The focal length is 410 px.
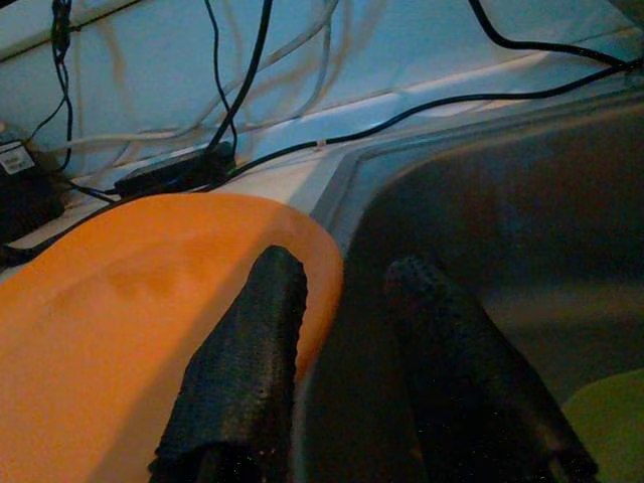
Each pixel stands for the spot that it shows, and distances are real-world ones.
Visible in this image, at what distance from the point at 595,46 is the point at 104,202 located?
1.731ft

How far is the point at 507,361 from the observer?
0.062 meters

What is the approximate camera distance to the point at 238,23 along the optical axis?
1.293 feet

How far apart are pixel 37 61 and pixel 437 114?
1.494 ft

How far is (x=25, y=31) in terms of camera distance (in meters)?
0.433

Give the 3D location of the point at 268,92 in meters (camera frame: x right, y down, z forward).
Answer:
(-0.056, -0.153, 0.423)

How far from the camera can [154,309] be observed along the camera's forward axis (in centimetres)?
20.5

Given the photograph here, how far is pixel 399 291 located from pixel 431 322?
0.016m

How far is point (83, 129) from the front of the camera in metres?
0.499

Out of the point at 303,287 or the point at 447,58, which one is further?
the point at 447,58

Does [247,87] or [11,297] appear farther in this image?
[247,87]

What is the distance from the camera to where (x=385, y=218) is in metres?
0.267

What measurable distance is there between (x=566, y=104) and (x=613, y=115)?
0.036m

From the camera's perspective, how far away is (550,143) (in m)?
0.271

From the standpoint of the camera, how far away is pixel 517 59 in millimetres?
340

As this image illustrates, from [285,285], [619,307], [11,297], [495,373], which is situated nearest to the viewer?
[495,373]

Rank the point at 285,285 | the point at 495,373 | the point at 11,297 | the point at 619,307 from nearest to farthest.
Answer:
the point at 495,373 → the point at 285,285 → the point at 11,297 → the point at 619,307

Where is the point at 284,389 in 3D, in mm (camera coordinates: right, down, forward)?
(-6, 24, 62)

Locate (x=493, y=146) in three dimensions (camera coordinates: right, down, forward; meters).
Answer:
(0.121, -0.063, 0.279)

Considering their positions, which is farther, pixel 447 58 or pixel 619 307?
pixel 447 58

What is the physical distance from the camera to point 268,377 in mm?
61

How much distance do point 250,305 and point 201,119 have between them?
1.380 ft

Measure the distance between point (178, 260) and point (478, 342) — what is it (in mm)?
195
